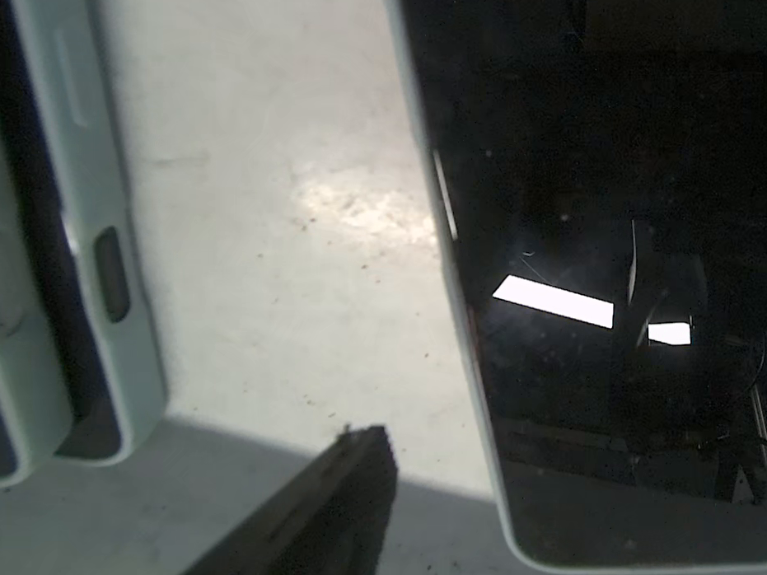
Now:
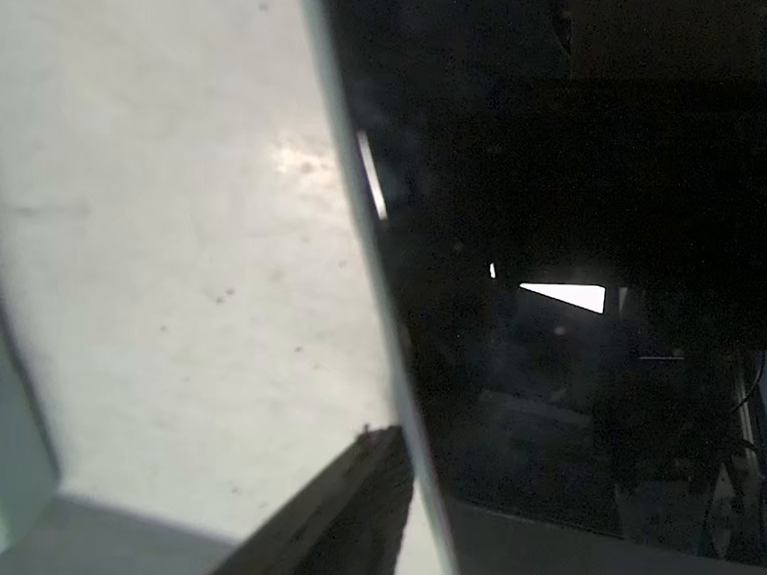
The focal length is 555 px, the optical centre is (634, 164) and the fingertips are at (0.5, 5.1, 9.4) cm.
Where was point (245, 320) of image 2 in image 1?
[323, 243]
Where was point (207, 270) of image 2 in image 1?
[296, 203]
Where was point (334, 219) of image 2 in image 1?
[395, 153]
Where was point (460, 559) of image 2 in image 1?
[503, 465]
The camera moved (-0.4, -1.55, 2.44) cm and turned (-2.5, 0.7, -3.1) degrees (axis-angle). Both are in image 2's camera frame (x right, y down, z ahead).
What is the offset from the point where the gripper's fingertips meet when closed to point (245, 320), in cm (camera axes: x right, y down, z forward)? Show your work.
Same point in image 1: (323, 243)
Lens distortion: small
Without the rotation = (323, 243) rotated by (2.5, -0.7, 3.1) degrees = (312, 202)
Disparity in y = 202 - 320 = -118 px
Pixels from centre = 202 - 164 = 38 px
Depth = (focal length · move down - pixels from centre · move ahead) / disparity = (555 · (-1.55) - 38 · 2.44) / (-118) = (-860.25 - 92.72) / (-118) = -952.97 / (-118) = 8.1 cm
Right of the camera ≈ -5.7 cm
Down from the camera ≈ 2.1 cm
From the fingertips = (right, down, depth) - fingertips = (-5.7, 2.1, 8.1) - (0.5, 5.1, 9.4) = (-6.2, -3.0, -1.3) cm
Between the fingers? no
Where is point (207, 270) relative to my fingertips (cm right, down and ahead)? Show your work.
Same point in image 1: (296, 203)
Lens distortion: small
Without the rotation = (296, 203) rotated by (2.5, -0.7, 3.1) degrees = (286, 160)
Disparity in y = 160 - 270 = -110 px
Pixels from centre = 160 - 164 = -4 px
Depth = (focal length · move down - pixels from centre · move ahead) / disparity = (555 · (-1.55) - (-4) · 2.44) / (-110) = (-860.25 - (-9.76)) / (-110) = -850.49 / (-110) = 7.7 cm
Right of the camera = (x - centre x) · depth / focal length = (207 - 634) · 7.7 / 555 = -5.9 cm
Down from the camera = (y - centre y) · depth / focal length = (270 - 164) · 7.7 / 555 = 1.5 cm
From the fingertips = (right, down, depth) - fingertips = (-5.9, 1.5, 7.7) - (0.5, 5.1, 9.4) = (-6.4, -3.6, -1.7) cm
Between the fingers? no
